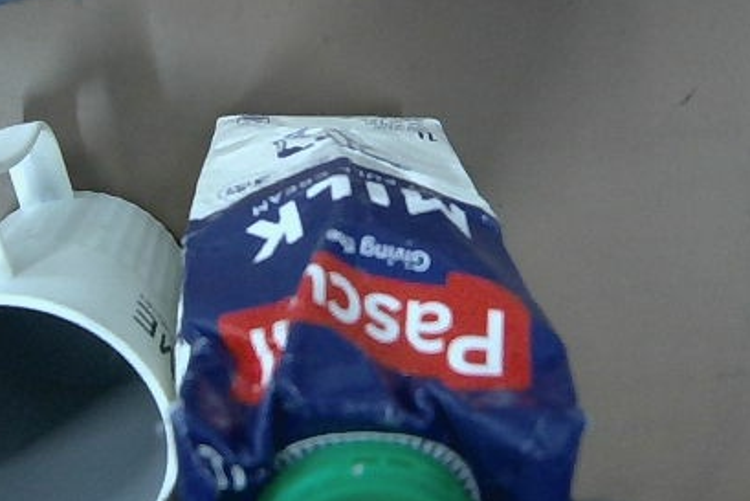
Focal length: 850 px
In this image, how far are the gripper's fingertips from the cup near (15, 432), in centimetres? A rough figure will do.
about 14 centimetres

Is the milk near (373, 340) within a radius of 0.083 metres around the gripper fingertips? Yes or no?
yes

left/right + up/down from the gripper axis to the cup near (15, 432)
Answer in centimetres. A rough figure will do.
10 centimetres to the left / 4 centimetres down

